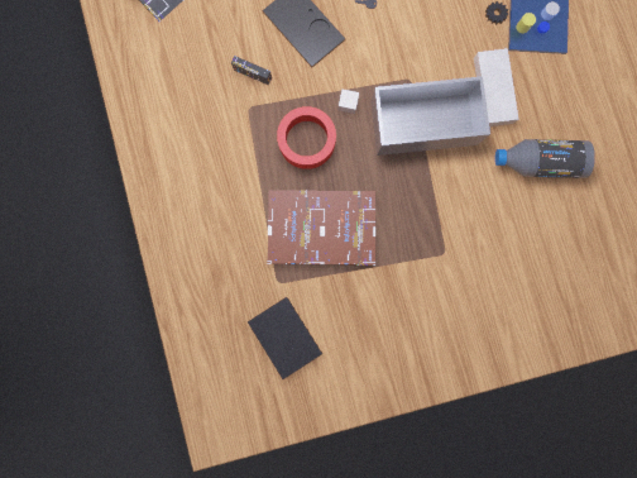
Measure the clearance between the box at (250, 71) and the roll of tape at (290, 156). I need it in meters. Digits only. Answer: 0.076
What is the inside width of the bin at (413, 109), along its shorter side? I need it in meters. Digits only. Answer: 0.091
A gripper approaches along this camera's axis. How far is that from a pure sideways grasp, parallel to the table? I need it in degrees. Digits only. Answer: 87
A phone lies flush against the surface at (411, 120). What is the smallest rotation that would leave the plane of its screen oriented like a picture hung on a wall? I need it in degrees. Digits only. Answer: 90
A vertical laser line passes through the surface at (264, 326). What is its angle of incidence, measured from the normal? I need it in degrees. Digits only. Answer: 0
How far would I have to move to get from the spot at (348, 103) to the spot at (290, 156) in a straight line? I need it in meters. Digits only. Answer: 0.146
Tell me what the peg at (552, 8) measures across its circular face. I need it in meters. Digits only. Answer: 0.025
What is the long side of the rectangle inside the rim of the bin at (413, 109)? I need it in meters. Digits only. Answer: 0.175
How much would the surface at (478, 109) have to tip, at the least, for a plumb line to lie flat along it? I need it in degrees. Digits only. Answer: 1
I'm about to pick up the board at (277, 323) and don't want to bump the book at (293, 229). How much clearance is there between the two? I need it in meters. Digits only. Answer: 0.058
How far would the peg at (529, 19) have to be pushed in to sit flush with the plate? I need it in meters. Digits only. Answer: 0.037
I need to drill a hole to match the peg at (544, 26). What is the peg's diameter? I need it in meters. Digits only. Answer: 0.019
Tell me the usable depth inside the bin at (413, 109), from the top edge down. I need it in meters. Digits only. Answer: 0.087
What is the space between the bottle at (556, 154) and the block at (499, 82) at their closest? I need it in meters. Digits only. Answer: 0.038
